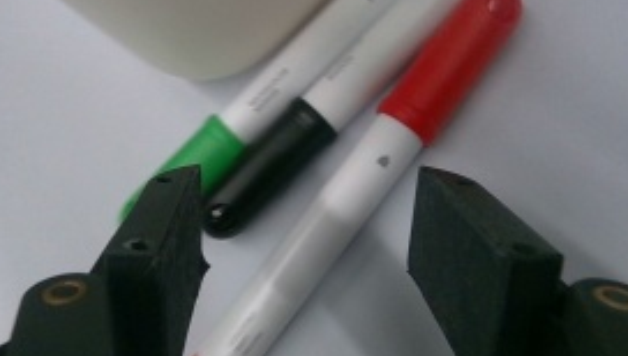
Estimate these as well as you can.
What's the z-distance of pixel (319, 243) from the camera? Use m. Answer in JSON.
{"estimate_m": 0.135}

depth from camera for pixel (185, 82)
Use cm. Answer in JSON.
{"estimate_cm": 17.5}

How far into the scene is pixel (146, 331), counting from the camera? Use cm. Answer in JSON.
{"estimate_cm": 7.1}

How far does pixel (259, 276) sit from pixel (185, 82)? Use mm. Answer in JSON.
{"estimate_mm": 79}

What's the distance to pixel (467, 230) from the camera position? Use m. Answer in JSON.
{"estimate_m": 0.083}

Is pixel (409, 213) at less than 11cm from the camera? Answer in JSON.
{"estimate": false}

